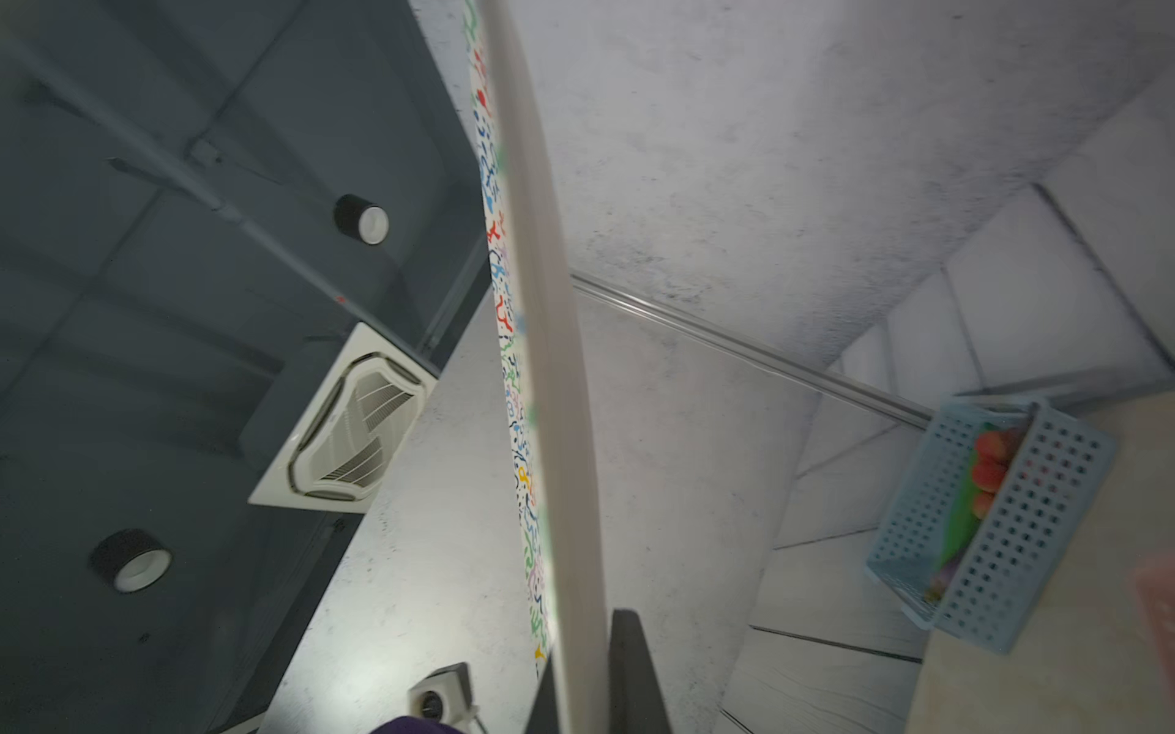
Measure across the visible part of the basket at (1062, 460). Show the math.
Physical size ≈ 27.5 cm
Edge pixels: (922, 627), (1042, 402)
Size in pixels = √((1042 - 922)² + (627 - 402)²) = 255 px
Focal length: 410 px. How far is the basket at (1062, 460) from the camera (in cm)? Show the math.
Distance = focal length × physical size / size in pixels = 410 × 27.5 / 255 = 44.2 cm
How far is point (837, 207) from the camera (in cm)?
45.6
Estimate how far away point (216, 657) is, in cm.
193.0
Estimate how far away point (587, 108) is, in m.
0.498
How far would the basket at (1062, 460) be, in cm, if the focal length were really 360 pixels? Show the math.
Distance = focal length × physical size / size in pixels = 360 × 27.5 / 255 = 38.8 cm
